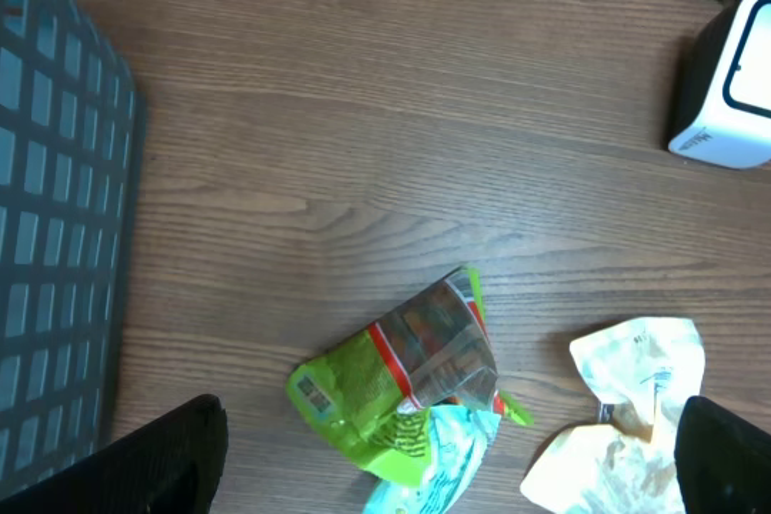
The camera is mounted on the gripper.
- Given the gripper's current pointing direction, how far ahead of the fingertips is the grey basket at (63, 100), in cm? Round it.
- 20 cm
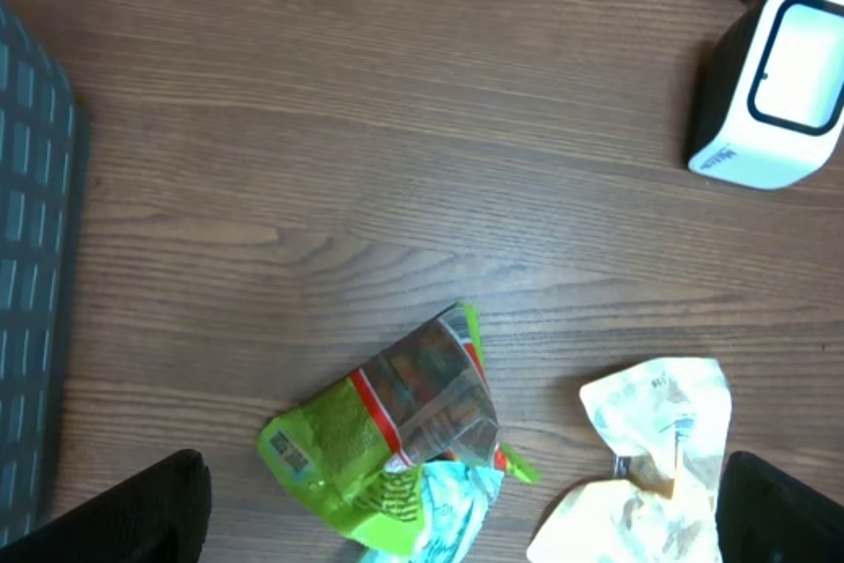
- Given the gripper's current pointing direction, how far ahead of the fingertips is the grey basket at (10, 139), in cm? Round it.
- 21 cm
